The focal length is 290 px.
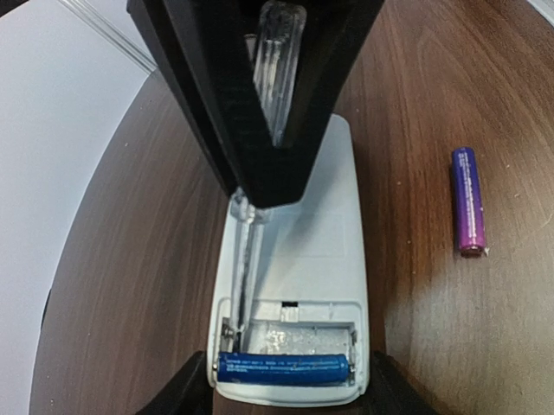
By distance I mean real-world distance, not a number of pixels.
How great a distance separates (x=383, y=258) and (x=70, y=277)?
43.2 centimetres

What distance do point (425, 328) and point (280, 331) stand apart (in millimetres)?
52

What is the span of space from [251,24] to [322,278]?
87mm

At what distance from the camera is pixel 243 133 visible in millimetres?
64

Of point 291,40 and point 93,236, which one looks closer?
point 291,40

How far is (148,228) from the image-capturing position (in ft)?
0.795

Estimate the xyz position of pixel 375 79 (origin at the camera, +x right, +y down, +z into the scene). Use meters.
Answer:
(0.056, -0.085, 0.161)

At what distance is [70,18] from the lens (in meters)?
0.490

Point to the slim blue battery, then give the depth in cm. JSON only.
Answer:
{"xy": [283, 367], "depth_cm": 8.2}

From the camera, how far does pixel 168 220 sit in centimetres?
22.5

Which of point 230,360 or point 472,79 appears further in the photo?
point 472,79

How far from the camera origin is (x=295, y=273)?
10.0cm

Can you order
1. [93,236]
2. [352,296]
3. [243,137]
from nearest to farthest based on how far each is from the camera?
[243,137] < [352,296] < [93,236]

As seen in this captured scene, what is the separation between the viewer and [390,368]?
77 mm

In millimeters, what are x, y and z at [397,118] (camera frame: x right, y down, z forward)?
(59, -51, 139)

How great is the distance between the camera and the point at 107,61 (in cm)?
58.6

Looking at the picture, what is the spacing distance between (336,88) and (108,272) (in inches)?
11.23

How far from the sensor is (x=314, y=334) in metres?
0.093
